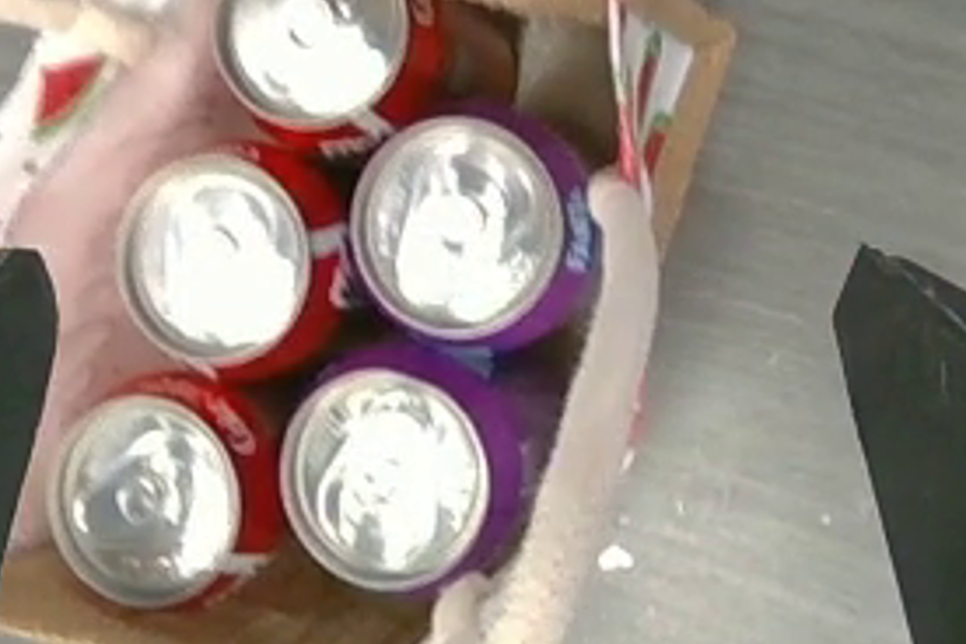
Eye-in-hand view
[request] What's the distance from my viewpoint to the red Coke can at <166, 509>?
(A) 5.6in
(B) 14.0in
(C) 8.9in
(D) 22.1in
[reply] B
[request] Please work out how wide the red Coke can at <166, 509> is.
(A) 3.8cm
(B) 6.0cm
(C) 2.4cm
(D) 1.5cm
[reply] B
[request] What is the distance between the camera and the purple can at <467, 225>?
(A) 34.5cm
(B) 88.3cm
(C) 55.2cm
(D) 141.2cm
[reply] A
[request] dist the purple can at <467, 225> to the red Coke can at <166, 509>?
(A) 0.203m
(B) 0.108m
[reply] B
